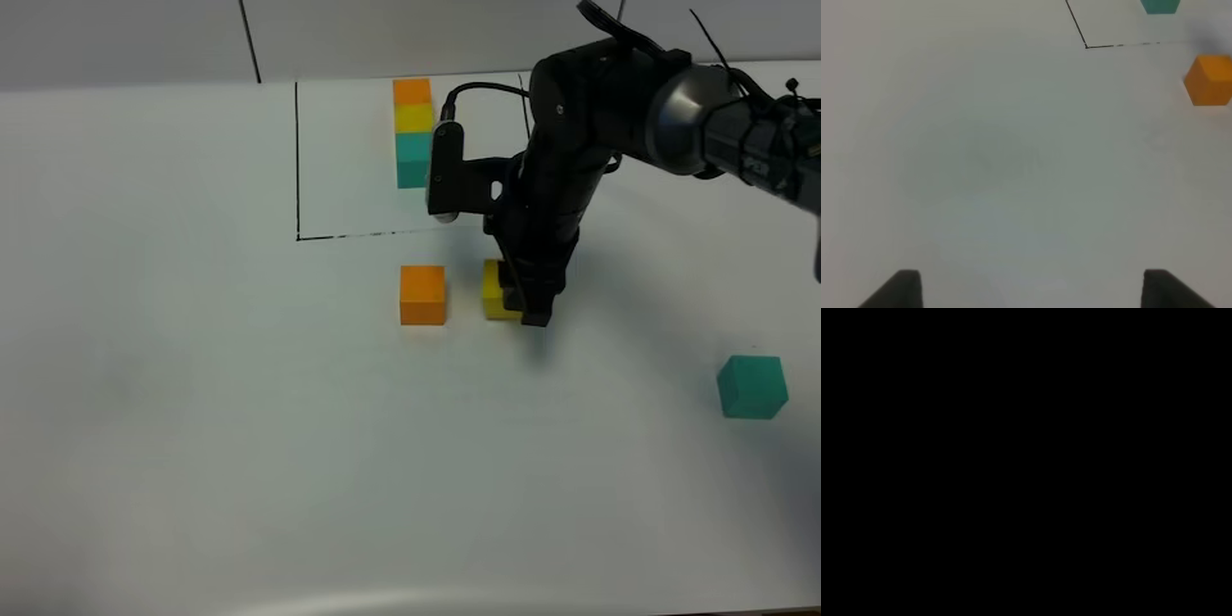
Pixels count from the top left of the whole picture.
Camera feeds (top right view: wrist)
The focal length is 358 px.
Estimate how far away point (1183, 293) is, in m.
0.084
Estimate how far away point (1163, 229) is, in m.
0.316
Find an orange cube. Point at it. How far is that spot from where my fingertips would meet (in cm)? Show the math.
Where the fingertips would meet: pixel (1041, 287), depth ~ 10.2 cm
Orange cube: pixel (1213, 79), depth ~ 37.5 cm
Forward = object depth - fingertip depth = 37.5 - 10.2 = 27.3 cm
Right of the fingertips ~ 19.5 cm
Down from the fingertips ~ -11.8 cm
Straight-line distance = sqrt(forward**2 + right**2 + down**2) = sqrt(27.3**2 + 19.5**2 + (-11.8)**2) = 35.6 cm
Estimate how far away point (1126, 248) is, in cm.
30.5
